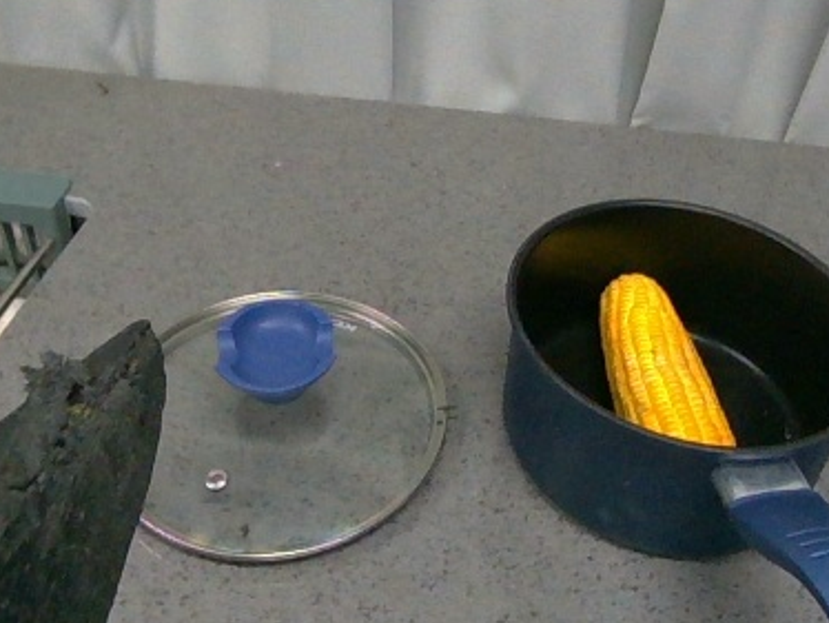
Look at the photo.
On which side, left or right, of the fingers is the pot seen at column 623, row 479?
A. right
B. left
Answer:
A
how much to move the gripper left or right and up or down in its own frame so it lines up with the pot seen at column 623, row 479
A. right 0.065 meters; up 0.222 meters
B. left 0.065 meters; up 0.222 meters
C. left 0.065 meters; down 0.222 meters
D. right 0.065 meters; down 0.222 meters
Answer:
D
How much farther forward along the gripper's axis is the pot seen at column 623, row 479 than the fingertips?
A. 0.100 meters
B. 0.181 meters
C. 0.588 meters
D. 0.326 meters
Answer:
B
